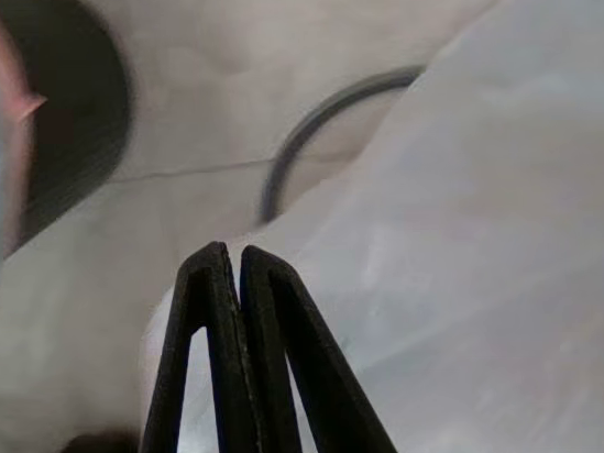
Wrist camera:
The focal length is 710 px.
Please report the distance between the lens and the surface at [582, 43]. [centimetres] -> 44.7
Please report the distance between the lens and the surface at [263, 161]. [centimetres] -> 59.2
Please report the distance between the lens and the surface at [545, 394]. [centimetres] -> 47.9
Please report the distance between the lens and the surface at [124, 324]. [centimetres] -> 66.6
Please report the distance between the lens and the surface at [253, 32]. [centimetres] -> 56.1
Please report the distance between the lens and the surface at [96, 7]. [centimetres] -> 57.9
